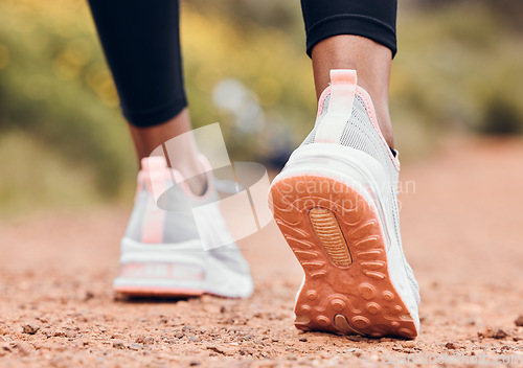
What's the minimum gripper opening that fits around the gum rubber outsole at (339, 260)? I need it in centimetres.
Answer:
8.0 centimetres
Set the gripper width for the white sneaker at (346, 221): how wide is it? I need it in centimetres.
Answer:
9.1 centimetres
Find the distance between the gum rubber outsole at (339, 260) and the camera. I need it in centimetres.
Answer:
64.9 centimetres
